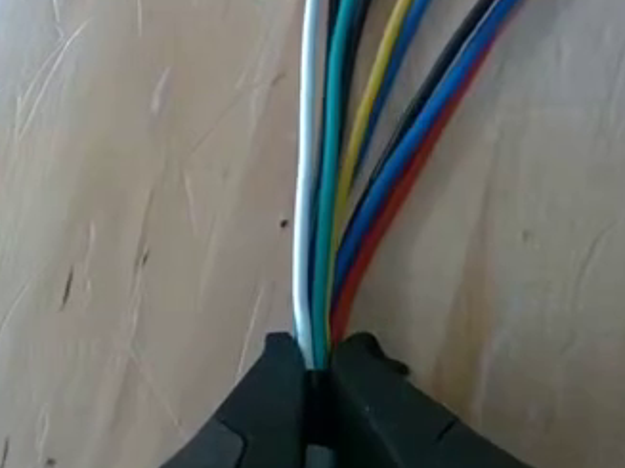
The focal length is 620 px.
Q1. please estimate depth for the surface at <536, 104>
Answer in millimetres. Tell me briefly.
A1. Roughly 112 mm from the viewpoint.

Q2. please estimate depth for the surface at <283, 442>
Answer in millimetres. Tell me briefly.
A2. Roughly 67 mm from the viewpoint.

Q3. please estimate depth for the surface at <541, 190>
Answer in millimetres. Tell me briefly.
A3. Roughly 109 mm from the viewpoint.

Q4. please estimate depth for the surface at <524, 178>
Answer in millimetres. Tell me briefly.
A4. Roughly 110 mm from the viewpoint.

